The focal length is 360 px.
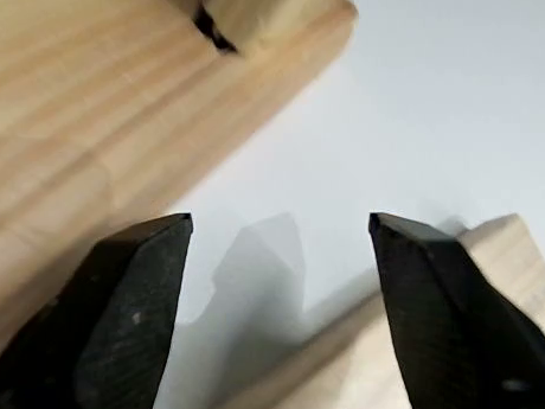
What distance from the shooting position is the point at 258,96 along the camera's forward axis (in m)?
0.126

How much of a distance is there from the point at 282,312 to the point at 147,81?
0.267 feet

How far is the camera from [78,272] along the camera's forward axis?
2.80 inches

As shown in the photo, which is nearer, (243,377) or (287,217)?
(243,377)

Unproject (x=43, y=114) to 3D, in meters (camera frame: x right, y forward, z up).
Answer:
(-0.060, 0.098, 0.024)

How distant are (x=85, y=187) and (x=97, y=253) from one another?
28 mm

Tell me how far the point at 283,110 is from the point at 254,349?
0.089 m

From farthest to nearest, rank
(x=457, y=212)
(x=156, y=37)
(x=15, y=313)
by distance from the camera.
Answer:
(x=457, y=212), (x=156, y=37), (x=15, y=313)

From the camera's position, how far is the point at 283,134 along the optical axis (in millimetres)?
139

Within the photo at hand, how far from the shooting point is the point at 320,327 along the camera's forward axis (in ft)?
0.371

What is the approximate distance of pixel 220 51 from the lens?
0.124 meters

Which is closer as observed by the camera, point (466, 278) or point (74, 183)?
point (466, 278)

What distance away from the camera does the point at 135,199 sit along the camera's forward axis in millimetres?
102

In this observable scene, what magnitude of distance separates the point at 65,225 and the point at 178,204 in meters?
0.032

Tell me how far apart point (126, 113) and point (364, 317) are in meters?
0.095

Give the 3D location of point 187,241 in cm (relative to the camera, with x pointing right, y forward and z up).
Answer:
(-2.4, 10.5, -1.1)

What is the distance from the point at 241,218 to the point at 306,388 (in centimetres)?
5.4

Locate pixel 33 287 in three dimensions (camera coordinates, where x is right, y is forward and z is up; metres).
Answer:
(-0.056, 0.090, -0.020)

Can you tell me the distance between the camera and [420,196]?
149 mm

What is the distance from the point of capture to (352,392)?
0.096 m

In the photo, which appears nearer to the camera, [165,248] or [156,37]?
[165,248]

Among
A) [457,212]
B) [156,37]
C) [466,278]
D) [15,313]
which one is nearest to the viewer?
[466,278]

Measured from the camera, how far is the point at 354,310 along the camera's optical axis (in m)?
0.120
